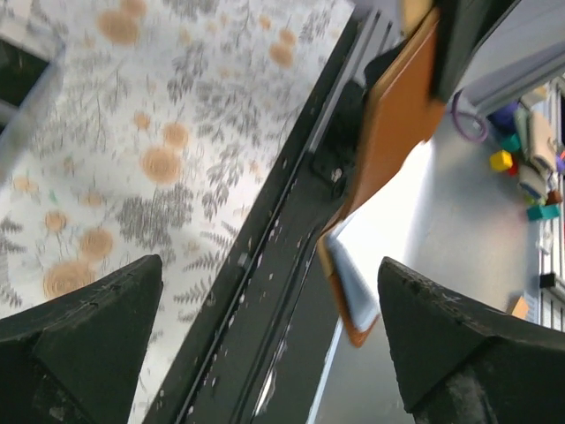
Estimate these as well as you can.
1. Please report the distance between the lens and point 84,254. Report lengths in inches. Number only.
13.1
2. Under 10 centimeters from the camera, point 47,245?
No
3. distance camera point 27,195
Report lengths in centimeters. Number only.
32.6
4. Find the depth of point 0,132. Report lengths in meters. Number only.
0.329
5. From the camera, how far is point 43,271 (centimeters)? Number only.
31.4
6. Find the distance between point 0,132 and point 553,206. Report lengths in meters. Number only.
0.902
